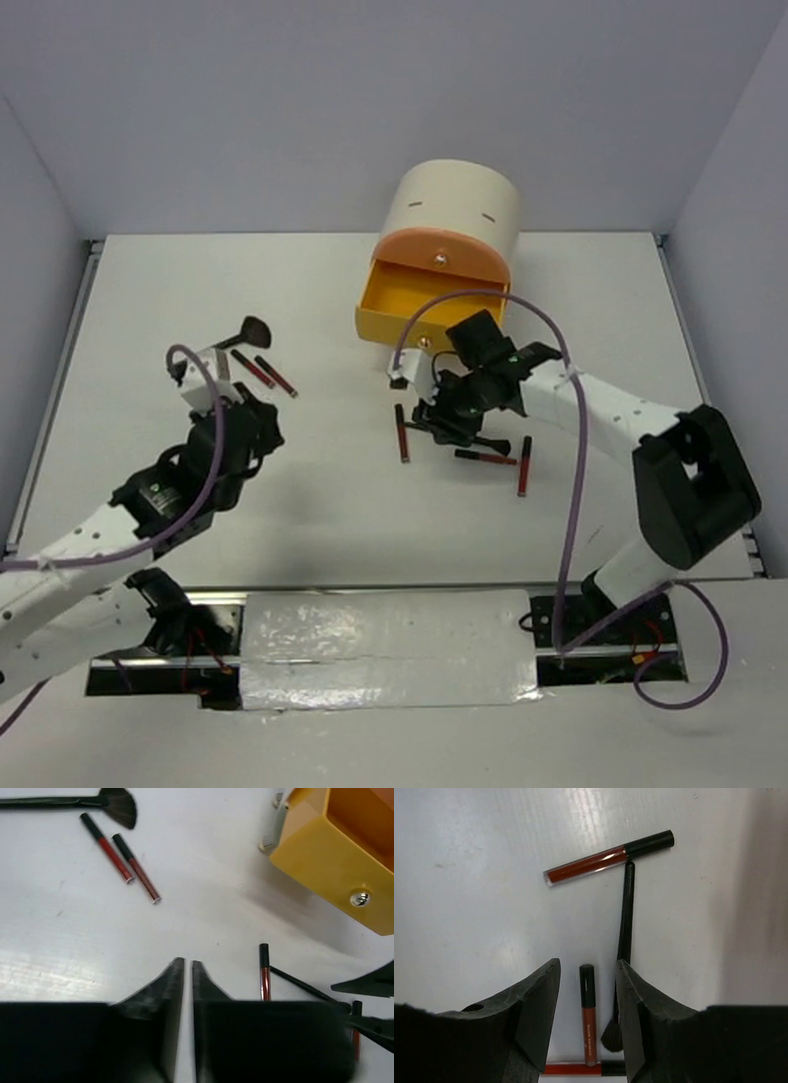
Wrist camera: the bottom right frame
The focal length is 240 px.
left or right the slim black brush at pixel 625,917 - Right.
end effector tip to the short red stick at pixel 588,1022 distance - 3.8 inches.
